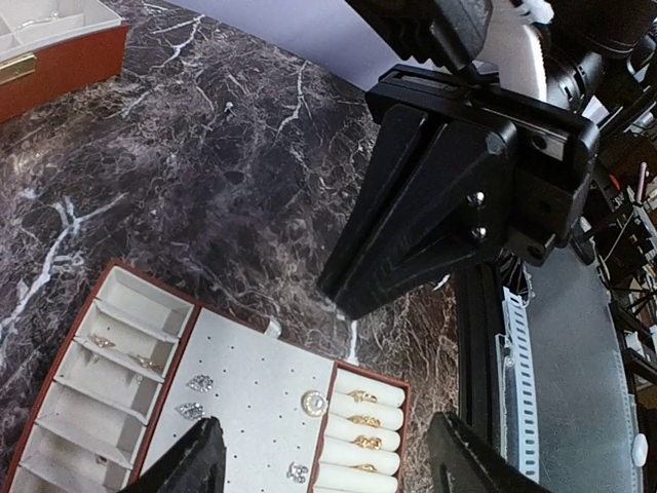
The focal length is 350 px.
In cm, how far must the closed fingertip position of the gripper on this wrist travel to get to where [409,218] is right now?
7.3

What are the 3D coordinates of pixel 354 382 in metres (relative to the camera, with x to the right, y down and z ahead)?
(0.022, 0.086, 0.214)

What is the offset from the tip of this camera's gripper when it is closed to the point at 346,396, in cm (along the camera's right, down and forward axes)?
(1.4, 3.8, 11.2)

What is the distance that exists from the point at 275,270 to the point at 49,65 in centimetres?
26.2

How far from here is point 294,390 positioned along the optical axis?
191 millimetres

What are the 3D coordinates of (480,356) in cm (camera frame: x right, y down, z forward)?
(15.7, 10.6, 30.9)

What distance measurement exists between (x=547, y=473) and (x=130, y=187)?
18.71 inches

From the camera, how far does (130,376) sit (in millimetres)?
158

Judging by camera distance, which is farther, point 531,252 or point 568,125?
point 531,252

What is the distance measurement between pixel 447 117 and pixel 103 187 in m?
0.232

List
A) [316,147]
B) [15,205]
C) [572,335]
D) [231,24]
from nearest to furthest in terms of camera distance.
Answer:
[15,205], [316,147], [572,335], [231,24]

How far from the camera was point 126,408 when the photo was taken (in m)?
0.144

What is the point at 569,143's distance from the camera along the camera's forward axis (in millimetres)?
95

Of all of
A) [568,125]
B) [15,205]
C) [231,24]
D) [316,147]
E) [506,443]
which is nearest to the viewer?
[568,125]

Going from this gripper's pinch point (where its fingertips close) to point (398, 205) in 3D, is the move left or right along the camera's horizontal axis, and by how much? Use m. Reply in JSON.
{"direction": "right", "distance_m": 0.024}

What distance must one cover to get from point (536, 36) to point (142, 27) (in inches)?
17.65

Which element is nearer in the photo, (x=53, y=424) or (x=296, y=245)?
(x=53, y=424)

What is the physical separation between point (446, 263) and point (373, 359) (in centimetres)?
14.4

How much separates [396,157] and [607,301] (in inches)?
29.72

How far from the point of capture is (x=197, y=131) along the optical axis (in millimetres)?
296

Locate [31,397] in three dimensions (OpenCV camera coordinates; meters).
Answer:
(-0.159, 0.083, 0.136)

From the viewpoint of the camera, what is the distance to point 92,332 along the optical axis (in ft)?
0.522

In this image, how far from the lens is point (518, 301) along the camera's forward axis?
388 millimetres

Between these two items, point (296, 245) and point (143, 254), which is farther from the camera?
point (296, 245)

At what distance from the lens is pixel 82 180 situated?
0.218m

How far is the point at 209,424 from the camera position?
0.080 m

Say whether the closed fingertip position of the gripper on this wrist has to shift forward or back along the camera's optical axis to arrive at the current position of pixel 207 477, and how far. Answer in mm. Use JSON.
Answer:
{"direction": "back", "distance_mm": 31}
